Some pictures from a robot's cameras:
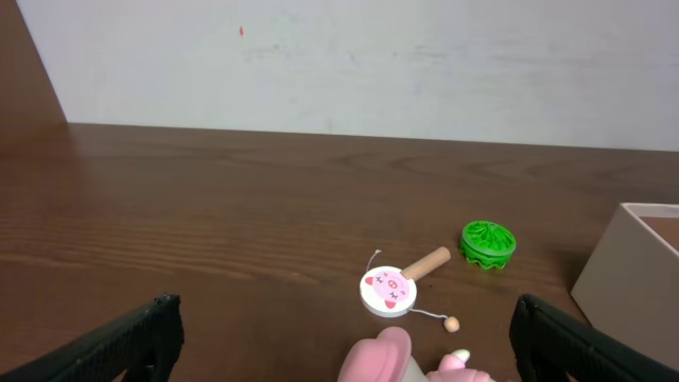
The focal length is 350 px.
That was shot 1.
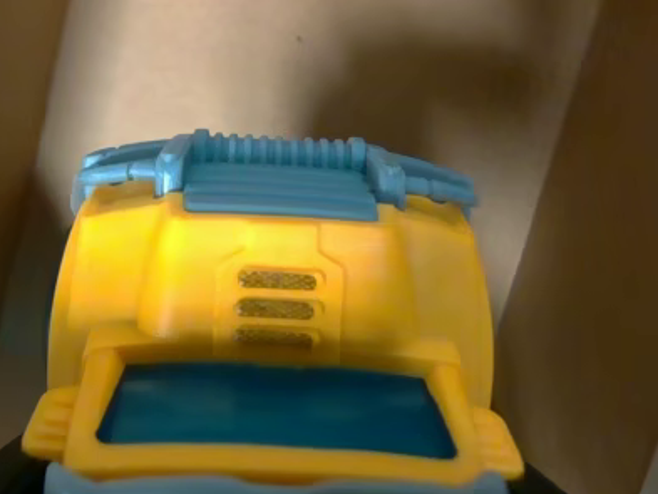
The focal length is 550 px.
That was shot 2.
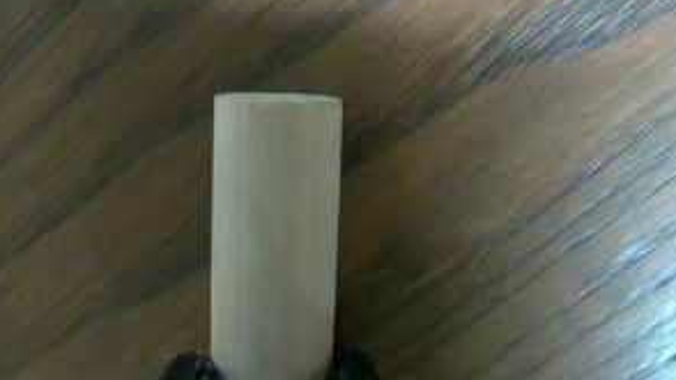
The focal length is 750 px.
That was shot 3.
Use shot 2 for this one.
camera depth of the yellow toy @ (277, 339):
71 millimetres
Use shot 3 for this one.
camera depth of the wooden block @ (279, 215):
83 millimetres
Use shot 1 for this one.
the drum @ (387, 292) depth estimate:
299 millimetres
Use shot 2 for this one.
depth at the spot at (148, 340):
69 millimetres
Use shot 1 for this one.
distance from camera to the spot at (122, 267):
329 millimetres
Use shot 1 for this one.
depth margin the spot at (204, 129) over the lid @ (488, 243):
284 millimetres
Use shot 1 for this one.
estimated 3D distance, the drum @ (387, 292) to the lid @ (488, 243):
117 millimetres
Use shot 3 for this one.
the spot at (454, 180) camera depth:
94 millimetres
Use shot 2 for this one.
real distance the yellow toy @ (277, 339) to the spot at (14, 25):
151 millimetres
